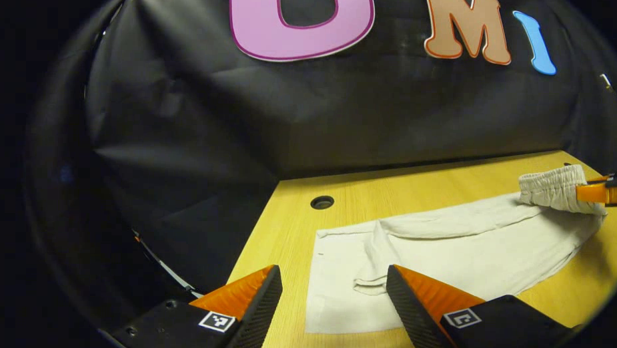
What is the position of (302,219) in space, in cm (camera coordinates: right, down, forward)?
(-1.3, 10.0, 40.5)

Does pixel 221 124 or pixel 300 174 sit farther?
pixel 300 174

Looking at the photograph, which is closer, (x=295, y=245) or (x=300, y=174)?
(x=295, y=245)

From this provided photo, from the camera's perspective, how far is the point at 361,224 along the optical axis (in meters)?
0.351

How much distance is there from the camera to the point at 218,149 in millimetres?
431

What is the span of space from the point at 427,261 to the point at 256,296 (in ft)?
0.798

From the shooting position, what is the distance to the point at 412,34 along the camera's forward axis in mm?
289

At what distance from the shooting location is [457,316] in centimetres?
5.3

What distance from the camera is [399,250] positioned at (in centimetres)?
27.3

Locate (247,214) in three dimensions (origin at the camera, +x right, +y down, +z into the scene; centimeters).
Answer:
(-15.7, 11.5, 52.3)

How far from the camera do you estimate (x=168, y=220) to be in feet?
1.472

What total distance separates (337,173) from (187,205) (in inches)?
15.32

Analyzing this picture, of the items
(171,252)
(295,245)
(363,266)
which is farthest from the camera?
(171,252)

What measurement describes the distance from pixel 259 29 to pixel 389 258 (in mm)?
466

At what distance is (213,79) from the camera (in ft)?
1.101

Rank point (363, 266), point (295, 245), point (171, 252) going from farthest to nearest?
point (171, 252)
point (295, 245)
point (363, 266)

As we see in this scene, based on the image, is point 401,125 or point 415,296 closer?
point 415,296

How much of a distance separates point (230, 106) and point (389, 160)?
37.3 cm

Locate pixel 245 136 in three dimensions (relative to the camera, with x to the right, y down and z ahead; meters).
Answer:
(-0.133, -0.088, 0.425)

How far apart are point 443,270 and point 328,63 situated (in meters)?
0.417

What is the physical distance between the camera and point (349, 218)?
379 mm

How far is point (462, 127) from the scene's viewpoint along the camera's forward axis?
406 millimetres

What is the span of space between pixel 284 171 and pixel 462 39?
54.1cm
